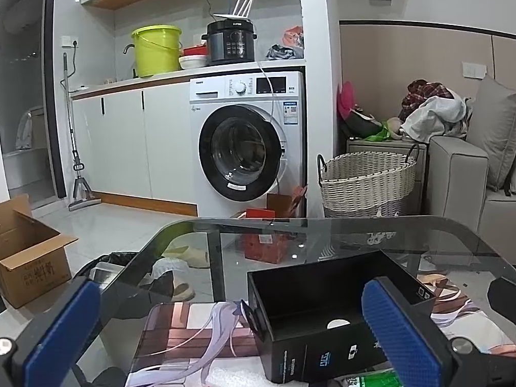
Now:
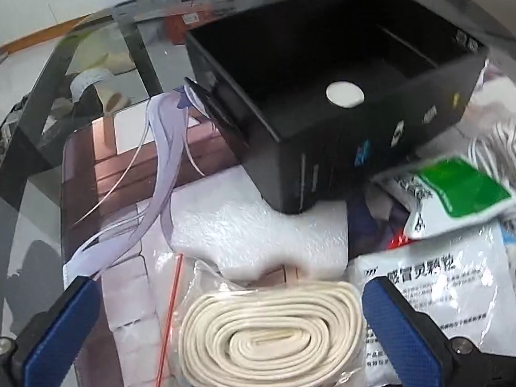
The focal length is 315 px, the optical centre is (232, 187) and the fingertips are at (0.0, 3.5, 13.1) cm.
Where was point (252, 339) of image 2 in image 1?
out of view
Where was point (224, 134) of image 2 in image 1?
[254, 336]
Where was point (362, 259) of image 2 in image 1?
out of view
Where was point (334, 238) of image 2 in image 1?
out of view
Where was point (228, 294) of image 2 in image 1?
out of view
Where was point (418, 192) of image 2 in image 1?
[351, 383]
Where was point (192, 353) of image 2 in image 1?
out of view
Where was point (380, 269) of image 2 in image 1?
out of view
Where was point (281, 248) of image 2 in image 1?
out of view
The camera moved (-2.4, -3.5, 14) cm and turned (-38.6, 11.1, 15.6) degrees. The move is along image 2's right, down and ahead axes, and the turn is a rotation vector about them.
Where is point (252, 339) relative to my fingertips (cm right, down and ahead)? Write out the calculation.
Same point in image 1: out of view, so can't triangulate
Estimated depth ≈ 13.4 cm
Right of the camera ≈ 0.9 cm
Down from the camera ≈ 7.1 cm
Offset = (right, down, depth) − fingertips = (0.9, 7.1, 13.4) − (0.0, 3.5, 13.1) = (0.9, 3.6, 0.3) cm
Between the fingers? no
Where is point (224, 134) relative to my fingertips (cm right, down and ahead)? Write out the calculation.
Same point in image 1: (254, 336)
Lens distortion: too large to triangulate
Estimated depth ≈ 20.8 cm
Right of the camera = (x − centre x) × depth ÷ focal length = (224 − 232) × 20.8 ÷ 315 = -0.5 cm
Down from the camera = (y − centre y) × depth ÷ focal length = (134 − 187) × 20.8 ÷ 315 = -3.5 cm
Offset = (right, down, depth) − fingertips = (-0.5, -3.5, 20.8) − (0.0, 3.5, 13.1) = (-0.5, -7.0, 7.7) cm
Between the fingers? no
